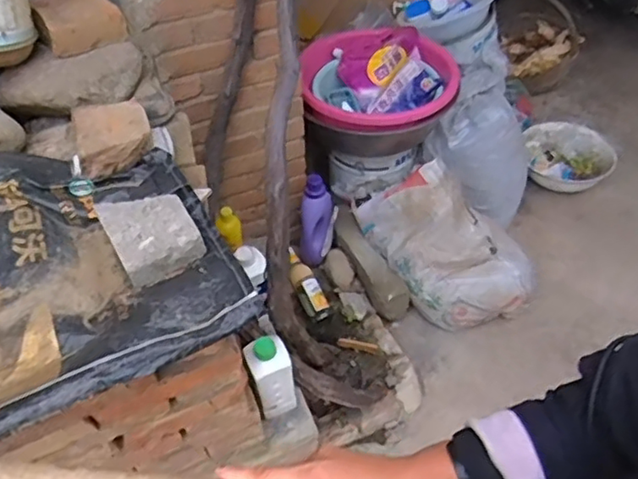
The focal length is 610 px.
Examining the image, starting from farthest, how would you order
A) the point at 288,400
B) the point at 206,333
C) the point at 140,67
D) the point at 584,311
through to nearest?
the point at 584,311 → the point at 288,400 → the point at 140,67 → the point at 206,333

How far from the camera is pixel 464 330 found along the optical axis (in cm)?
173.4

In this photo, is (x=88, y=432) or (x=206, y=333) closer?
(x=206, y=333)

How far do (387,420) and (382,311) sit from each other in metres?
0.33

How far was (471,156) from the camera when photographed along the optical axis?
5.874 ft

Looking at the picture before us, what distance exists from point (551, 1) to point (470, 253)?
139.9 centimetres

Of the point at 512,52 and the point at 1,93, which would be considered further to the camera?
the point at 512,52

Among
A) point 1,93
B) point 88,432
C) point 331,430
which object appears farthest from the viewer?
point 331,430

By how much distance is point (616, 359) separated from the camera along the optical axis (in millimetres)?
433

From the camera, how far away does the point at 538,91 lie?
2591mm

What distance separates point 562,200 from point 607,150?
0.29m

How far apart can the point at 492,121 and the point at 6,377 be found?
4.777ft

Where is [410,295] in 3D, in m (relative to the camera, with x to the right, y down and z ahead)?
(0.260, 0.160, 1.716)

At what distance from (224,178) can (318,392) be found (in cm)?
63.7

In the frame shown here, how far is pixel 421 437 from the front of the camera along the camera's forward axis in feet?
5.09

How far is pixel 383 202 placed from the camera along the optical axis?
1.75m

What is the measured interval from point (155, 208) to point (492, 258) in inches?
43.74

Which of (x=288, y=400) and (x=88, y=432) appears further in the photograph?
(x=288, y=400)

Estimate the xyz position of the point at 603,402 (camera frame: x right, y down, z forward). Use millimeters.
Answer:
(196, 112, 416)

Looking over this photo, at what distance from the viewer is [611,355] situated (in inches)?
17.33

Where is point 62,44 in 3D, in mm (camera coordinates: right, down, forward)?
(-438, -332, 1031)

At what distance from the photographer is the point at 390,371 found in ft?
5.30

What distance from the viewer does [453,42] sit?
2.13 meters
